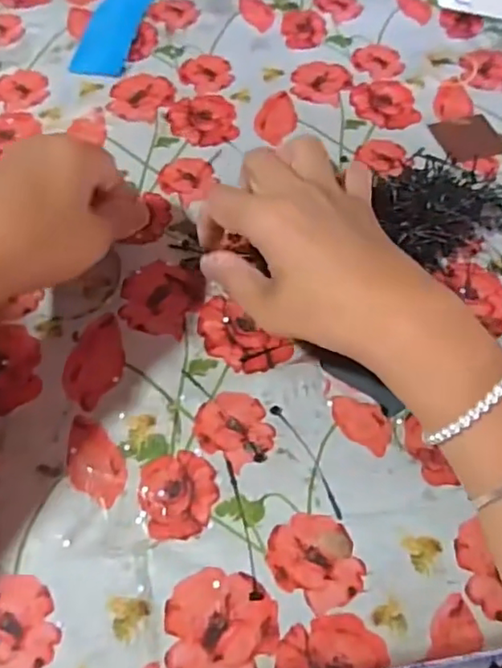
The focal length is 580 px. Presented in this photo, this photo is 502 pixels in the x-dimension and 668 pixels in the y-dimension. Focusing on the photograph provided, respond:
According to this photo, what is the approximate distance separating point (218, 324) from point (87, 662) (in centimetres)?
17.1

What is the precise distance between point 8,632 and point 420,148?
1.211ft

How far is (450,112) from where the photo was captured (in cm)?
42.4

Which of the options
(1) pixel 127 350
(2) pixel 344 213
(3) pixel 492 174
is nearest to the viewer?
(2) pixel 344 213

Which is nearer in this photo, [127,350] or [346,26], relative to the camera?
[127,350]

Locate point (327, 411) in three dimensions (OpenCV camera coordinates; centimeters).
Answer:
(3.9, 4.0, 29.6)

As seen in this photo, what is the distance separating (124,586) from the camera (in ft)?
0.82

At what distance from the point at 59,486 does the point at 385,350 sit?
162mm

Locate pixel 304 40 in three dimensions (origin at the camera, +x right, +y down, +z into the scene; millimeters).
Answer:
(42, -228, 462)

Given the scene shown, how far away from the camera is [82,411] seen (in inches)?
11.54

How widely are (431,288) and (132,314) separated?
0.16m

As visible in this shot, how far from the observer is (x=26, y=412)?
0.953 feet

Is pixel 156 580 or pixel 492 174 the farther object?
pixel 492 174

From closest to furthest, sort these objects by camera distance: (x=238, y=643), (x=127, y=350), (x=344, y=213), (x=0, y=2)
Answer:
(x=238, y=643), (x=344, y=213), (x=127, y=350), (x=0, y=2)

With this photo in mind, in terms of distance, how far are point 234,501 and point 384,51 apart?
370 millimetres

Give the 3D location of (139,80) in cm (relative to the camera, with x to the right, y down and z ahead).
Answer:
(-8.0, -18.3, 43.1)

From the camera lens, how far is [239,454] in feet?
0.93

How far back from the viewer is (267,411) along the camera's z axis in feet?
0.97

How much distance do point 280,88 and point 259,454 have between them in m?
0.28

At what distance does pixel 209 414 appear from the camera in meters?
0.29

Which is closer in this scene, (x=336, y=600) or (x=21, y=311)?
(x=336, y=600)

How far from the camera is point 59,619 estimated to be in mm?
242

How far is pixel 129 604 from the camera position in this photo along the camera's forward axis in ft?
0.81
